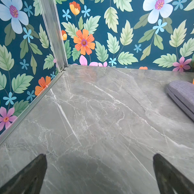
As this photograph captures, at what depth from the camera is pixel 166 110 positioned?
0.253 metres

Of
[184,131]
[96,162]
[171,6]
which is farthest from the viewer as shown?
[171,6]

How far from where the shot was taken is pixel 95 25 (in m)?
0.385

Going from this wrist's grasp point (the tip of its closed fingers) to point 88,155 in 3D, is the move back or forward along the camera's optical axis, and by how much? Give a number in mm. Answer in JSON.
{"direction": "forward", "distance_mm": 94}

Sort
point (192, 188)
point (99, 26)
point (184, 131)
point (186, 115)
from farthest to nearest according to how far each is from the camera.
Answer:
1. point (99, 26)
2. point (186, 115)
3. point (184, 131)
4. point (192, 188)

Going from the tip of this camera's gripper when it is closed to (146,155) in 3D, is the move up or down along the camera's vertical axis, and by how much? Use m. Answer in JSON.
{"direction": "down", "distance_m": 0.044}

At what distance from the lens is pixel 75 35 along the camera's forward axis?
0.424 metres

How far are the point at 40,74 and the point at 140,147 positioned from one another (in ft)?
1.233

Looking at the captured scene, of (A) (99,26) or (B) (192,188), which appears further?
(A) (99,26)

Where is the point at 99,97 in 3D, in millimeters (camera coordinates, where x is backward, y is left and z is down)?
(-300, -8, 2)

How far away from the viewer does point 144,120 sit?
235 millimetres

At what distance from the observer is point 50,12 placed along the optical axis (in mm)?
381

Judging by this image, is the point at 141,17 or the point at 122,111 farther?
the point at 141,17

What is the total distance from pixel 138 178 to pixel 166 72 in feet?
1.195

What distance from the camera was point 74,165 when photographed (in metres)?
0.180

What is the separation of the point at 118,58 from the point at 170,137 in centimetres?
31.2

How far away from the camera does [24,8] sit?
0.314m

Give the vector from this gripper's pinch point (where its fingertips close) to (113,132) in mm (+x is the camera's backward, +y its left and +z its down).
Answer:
(-124, -29, 17)

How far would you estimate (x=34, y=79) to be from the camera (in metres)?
0.371

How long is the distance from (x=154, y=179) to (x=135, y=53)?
364mm

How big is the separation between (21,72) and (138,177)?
0.371 meters

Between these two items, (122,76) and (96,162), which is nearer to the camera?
(96,162)

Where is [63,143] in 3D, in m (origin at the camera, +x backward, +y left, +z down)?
(-0.208, 0.062, 0.083)

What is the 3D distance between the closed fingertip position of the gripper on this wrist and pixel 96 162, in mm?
99

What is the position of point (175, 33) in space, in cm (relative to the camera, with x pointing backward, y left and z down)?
(-33.5, -24.9, -18.7)

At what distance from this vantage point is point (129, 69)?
0.420m

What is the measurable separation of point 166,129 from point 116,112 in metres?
0.107
